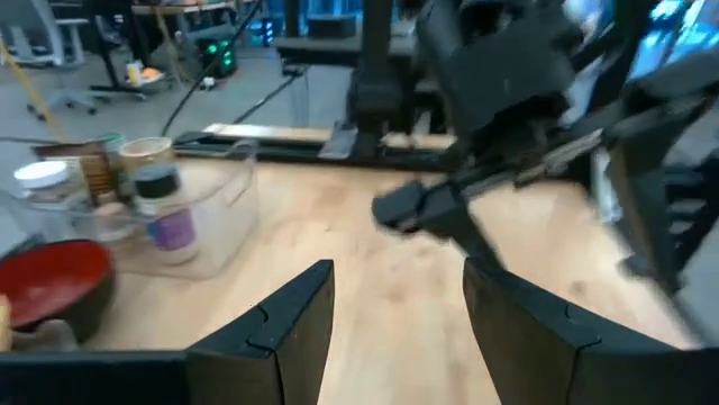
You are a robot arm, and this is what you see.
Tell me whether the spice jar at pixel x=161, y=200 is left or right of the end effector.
left

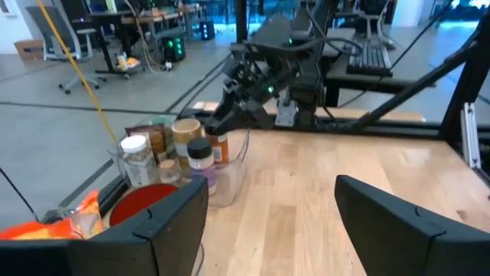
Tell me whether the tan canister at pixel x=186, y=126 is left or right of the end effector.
left

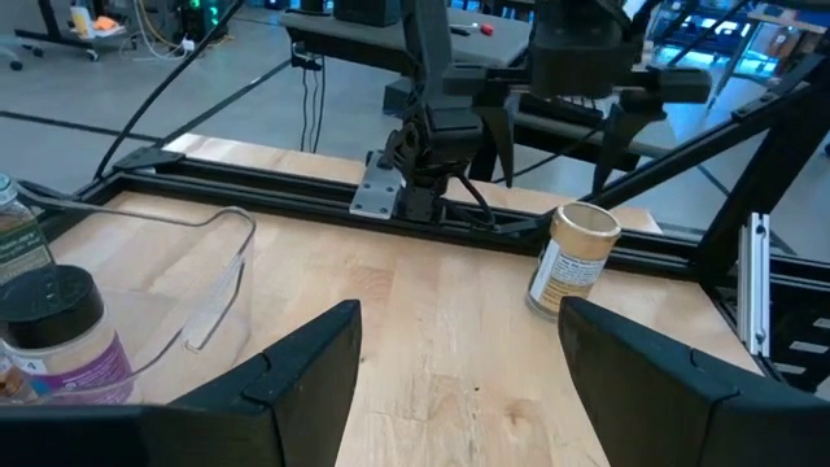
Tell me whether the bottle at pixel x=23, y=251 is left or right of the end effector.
left

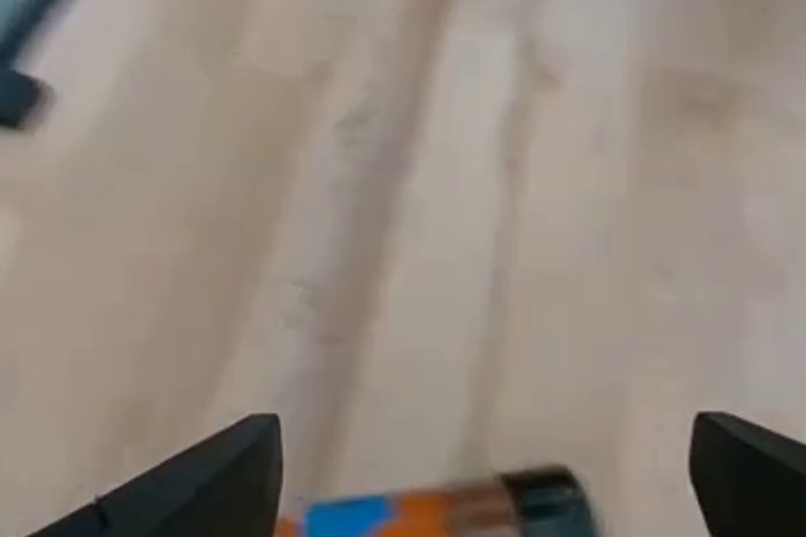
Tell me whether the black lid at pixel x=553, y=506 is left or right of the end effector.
right

